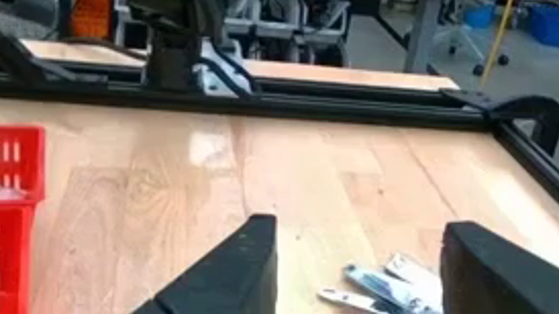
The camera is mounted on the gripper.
In three-dimensional space, how far apart are the spot at pixel column 384, row 272 and the spot at pixel column 529, row 86? Measure in centimetres.

approx. 309.8 centimetres

At what distance from the camera does the spot at pixel column 384, row 272 appear? Measure in centimetres.

approx. 48.4 centimetres

How far off is the spot at pixel column 529, row 86 from whoever took this picture? Measure in centimetres.

approx. 331.2 centimetres

